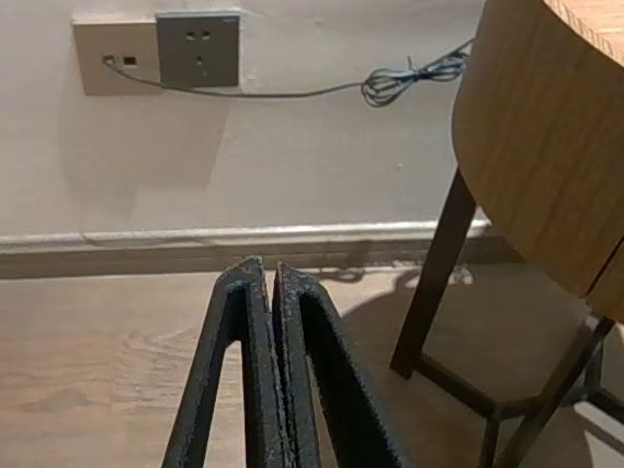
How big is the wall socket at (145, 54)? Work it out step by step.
Real size: about 17.4 cm
Edge pixels: (77, 61), (238, 46)
Apparent size = sqrt((238 - 77)^2 + (61 - 46)^2) = 162 px
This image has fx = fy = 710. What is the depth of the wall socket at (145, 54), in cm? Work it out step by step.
Distance from the camera = focal length * real size / apparent size = 710 * 17.4 / 162 = 76.3 cm
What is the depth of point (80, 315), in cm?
100.8
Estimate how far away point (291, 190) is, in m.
0.946
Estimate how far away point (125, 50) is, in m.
0.757
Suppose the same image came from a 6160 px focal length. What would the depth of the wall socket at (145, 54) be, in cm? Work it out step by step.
Distance from the camera = focal length * real size / apparent size = 6160 * 17.4 / 162 = 661.6 cm
